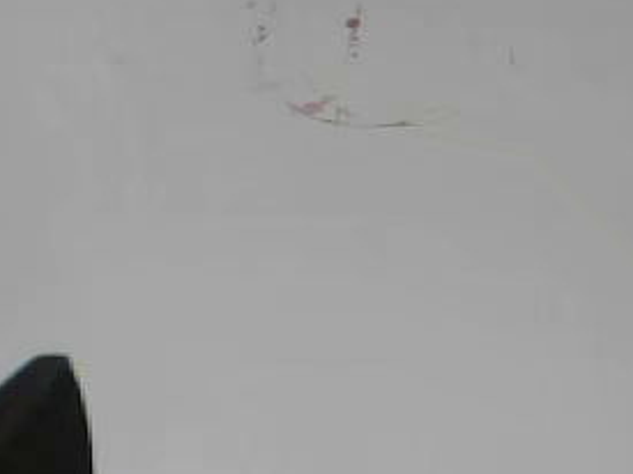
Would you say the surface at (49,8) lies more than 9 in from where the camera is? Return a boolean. true
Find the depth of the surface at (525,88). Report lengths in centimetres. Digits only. 44.1
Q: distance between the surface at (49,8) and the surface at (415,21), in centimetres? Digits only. 15.1
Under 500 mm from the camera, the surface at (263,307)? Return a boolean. true
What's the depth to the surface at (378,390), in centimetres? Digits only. 35.9
